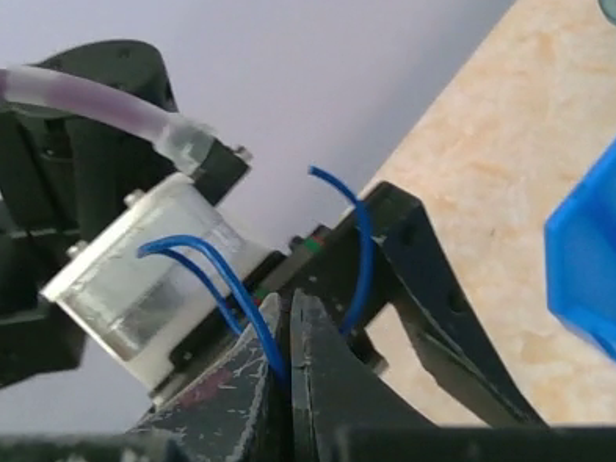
<question>Is the distance from the camera to the surface at column 5, row 168 greater than the distance to the surface at column 155, row 271?</question>
<answer>yep</answer>
<question>Between the surface at column 54, row 324 and the surface at column 116, row 143, which is at greater depth?</question>
<answer>surface at column 54, row 324</answer>
<question>The surface at column 72, row 364 closer than 70 cm to the lens?</question>
<answer>yep</answer>
<question>Estimate the camera's range to the surface at column 260, row 220. Give it in centimetres.</question>
<answer>80.5</answer>
<question>What is the distance between the camera and the surface at column 99, row 310? Give it in centimetres.</question>
<answer>20.8</answer>
